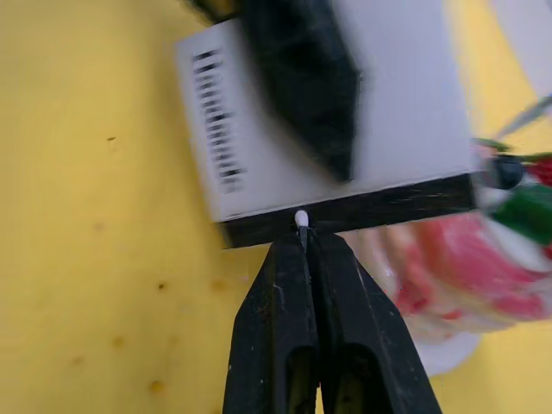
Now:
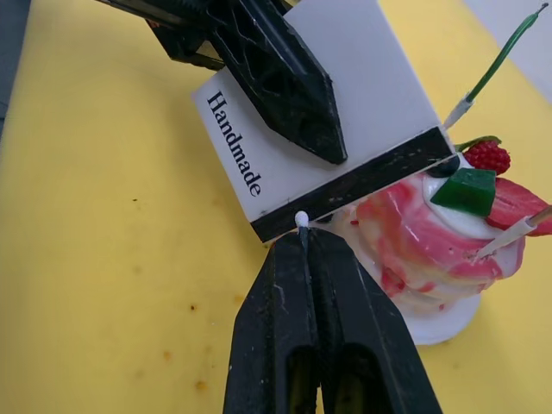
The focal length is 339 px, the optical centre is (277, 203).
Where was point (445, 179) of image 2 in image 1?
[507, 192]
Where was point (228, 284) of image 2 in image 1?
[211, 265]
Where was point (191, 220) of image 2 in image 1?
[178, 178]
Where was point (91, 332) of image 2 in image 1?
[23, 298]
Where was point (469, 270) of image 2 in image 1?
[512, 305]
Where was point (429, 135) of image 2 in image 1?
moved
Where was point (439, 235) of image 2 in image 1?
[487, 256]
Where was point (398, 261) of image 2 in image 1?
[427, 278]
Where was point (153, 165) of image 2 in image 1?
[142, 101]
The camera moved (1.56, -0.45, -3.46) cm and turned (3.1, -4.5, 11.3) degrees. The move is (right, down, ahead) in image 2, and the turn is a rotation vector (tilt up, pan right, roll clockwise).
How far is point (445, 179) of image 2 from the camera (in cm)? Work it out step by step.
Same point in image 1: (507, 192)
Lens distortion: small
Without the rotation = (507, 192) rotated by (-3.1, 4.5, -11.3) degrees = (542, 160)
Parallax in x = 542 − 445 = 97 px
Pixels from centre = 542 − 277 = 265 px
Depth = (focal length × move right − pixels from centre × move ahead) / parallax = (339 × 1.56 − 265 × (-3.46)) / 97 = (528.84 − (-916.9)) / 97 = 1445.74 / 97 = 14.9 cm
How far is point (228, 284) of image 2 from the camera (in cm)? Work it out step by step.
Same point in image 1: (211, 265)
Lens distortion: small
Without the rotation = (211, 265) rotated by (-3.1, 4.5, -11.3) degrees = (253, 292)
Parallax in x = 253 − 228 = 25 px
Pixels from centre = 253 − 277 = -24 px
Depth = (focal length × move right − pixels from centre × move ahead) / parallax = (339 × 1.56 − (-24) × (-3.46)) / 25 = (528.84 − 83.04) / 25 = 445.8 / 25 = 17.8 cm
